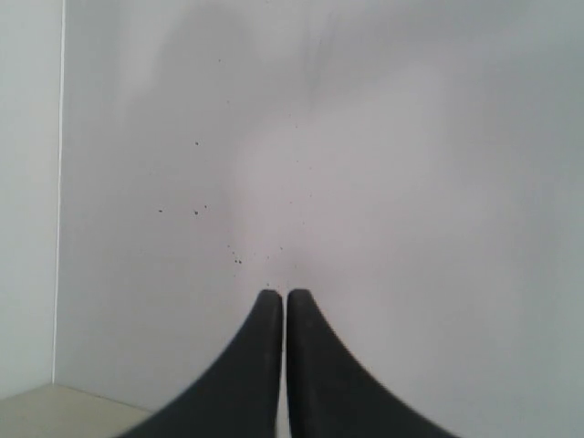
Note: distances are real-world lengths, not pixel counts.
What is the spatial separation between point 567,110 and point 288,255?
452 millimetres

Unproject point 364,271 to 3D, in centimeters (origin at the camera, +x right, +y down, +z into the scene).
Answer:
(11.5, 11.0, 70.0)

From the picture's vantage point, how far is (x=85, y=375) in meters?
1.02

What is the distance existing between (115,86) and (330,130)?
1.734 ft

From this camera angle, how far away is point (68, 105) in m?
1.06

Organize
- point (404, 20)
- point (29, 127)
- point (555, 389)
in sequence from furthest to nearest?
point (29, 127), point (404, 20), point (555, 389)

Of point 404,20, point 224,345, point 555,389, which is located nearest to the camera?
point 555,389

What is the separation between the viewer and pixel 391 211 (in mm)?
681

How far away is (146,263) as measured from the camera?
93.4 cm

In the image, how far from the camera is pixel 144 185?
935mm

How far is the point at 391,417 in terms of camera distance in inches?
2.51

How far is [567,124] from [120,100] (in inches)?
32.54

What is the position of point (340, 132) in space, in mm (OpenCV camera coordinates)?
(80, -110, 721)

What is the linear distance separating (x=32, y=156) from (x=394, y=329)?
86.5cm

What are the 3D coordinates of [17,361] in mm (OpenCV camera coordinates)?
(-601, 354, 998)

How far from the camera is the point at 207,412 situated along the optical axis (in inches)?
2.52

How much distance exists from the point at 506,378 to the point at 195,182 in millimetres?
604

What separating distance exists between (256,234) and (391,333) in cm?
27.9

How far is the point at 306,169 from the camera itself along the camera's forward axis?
751 millimetres

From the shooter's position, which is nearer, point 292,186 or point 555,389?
point 555,389

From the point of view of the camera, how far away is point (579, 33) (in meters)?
0.58

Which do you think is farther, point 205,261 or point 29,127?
point 29,127

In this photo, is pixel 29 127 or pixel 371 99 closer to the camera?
pixel 371 99
